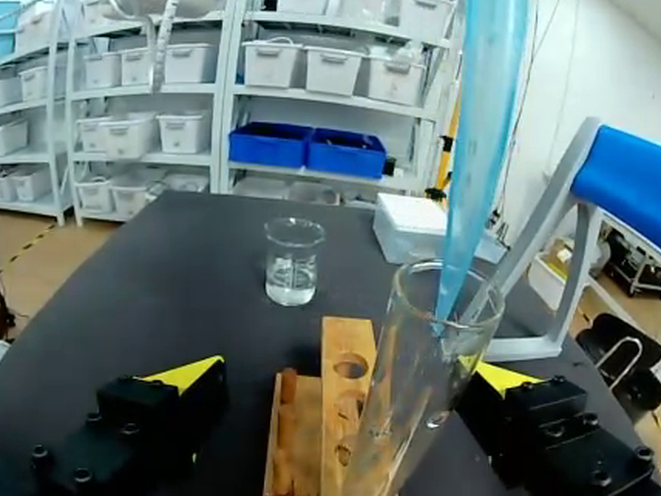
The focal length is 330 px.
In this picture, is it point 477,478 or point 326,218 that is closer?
point 477,478

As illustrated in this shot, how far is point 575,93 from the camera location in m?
1.919

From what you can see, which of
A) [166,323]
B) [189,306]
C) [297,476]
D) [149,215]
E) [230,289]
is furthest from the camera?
[149,215]

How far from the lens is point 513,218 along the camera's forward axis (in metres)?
2.451

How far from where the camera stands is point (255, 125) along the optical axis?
2.034 m

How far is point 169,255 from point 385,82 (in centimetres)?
145.2

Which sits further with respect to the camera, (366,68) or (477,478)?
(366,68)

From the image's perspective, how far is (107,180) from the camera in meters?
1.796

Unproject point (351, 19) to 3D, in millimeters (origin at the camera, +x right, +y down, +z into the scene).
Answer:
(93, -1168, 1368)

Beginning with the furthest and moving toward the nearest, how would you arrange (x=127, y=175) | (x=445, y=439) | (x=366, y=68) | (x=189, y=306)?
1. (x=127, y=175)
2. (x=366, y=68)
3. (x=189, y=306)
4. (x=445, y=439)

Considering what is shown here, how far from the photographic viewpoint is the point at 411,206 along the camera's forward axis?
520mm

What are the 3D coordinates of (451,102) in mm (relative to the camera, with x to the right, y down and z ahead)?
(636, -773, 1524)

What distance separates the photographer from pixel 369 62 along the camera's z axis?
1.445 m

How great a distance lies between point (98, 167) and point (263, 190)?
1.367 meters

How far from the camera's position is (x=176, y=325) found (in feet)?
1.015

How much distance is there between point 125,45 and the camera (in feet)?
5.556

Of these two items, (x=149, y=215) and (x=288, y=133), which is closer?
(x=149, y=215)

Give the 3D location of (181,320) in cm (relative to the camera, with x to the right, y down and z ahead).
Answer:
(-15.9, 7.7, 31.6)

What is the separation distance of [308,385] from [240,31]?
1743 mm

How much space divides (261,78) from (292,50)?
214 mm

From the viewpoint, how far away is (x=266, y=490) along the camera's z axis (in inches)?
6.52

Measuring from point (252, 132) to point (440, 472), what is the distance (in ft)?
6.880

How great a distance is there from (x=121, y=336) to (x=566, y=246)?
2.307 meters
